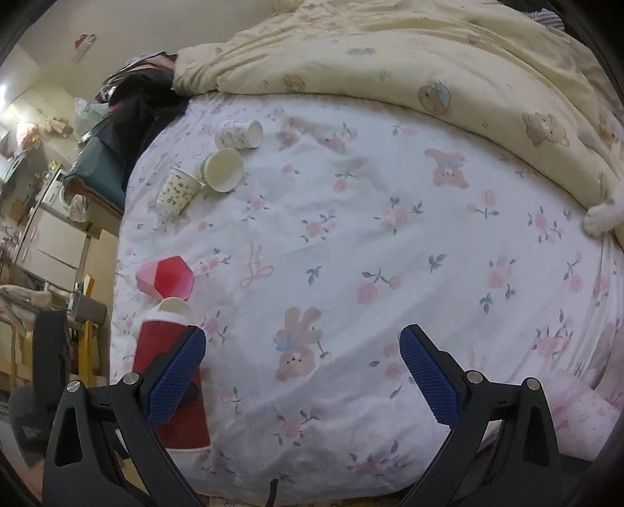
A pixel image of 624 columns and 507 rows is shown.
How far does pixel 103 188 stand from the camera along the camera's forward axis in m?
0.472

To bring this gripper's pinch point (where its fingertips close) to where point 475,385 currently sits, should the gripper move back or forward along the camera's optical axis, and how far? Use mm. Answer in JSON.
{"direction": "back", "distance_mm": 72}

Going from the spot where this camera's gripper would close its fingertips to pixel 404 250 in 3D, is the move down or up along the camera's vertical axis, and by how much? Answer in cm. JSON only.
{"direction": "up", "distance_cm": 4.6}

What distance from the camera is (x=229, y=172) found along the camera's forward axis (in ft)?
1.200

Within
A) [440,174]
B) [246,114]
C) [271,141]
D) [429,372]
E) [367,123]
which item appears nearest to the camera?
[429,372]

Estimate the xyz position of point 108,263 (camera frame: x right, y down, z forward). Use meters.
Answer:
(-1.590, 0.030, 1.499)

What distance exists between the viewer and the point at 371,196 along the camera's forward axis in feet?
0.893

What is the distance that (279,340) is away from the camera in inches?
9.63

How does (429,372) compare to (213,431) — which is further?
(213,431)

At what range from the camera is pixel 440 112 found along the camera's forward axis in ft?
0.789

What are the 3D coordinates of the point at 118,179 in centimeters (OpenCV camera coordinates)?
(-54.8, -23.8, 53.0)

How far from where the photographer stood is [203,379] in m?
0.257

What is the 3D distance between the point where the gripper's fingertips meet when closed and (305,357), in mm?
114

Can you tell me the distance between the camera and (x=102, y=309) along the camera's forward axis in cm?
122.0

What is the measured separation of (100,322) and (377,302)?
5.882 feet

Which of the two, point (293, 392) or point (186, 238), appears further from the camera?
point (186, 238)

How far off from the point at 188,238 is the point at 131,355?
0.228m

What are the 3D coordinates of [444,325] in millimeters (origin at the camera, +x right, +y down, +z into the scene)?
(127, 59, 183)

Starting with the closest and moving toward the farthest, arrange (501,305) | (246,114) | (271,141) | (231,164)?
(501,305) → (231,164) → (271,141) → (246,114)

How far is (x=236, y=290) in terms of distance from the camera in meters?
0.294

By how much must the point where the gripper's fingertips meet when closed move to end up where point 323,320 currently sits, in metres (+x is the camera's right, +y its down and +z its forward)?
(0.020, 0.025, 0.108)

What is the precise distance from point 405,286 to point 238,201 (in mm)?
273

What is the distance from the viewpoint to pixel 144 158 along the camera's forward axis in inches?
22.76

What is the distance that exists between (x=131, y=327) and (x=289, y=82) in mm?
559

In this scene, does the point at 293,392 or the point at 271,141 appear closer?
the point at 293,392

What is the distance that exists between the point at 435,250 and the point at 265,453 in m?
0.270

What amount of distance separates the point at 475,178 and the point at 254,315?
1.012 feet
